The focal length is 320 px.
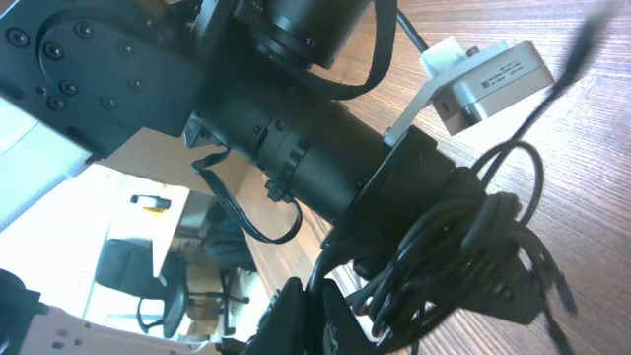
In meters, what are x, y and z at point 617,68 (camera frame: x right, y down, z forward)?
(0.239, -0.085, 0.249)

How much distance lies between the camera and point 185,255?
242.5 centimetres

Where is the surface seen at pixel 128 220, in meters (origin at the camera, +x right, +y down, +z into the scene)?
(-1.340, 0.318, 2.319)

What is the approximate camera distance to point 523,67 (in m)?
0.149

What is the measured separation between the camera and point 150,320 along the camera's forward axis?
2.362m

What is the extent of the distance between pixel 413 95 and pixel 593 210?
23.8 cm

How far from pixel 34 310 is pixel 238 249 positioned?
1886mm

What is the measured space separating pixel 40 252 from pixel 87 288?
422 millimetres

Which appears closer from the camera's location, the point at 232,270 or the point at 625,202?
the point at 625,202

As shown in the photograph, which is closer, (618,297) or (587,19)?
(618,297)

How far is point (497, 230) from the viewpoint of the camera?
139 mm

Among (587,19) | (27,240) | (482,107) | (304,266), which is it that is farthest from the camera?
(27,240)

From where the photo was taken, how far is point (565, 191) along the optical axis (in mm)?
258

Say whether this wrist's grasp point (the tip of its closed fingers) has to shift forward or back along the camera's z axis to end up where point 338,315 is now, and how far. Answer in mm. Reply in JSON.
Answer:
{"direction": "back", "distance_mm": 26}

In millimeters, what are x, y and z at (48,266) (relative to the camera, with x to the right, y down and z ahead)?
(-1860, 635, 2233)

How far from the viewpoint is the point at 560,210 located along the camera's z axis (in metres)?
0.258

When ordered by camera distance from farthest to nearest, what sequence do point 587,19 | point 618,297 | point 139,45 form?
point 587,19
point 618,297
point 139,45

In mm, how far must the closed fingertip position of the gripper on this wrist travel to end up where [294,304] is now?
22

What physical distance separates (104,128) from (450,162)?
0.153 metres

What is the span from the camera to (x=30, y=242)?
6.967 ft

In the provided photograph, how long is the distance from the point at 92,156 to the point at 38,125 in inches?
0.89

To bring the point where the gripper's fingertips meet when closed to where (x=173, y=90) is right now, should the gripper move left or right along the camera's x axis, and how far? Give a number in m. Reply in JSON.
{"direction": "left", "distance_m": 0.060}

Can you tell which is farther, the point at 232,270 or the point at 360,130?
the point at 232,270

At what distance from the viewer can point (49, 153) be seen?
0.141 meters

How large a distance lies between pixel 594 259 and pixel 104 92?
1.068ft

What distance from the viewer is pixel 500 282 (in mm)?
145

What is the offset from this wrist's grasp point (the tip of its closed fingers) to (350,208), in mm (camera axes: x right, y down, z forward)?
(17, -21, 42)
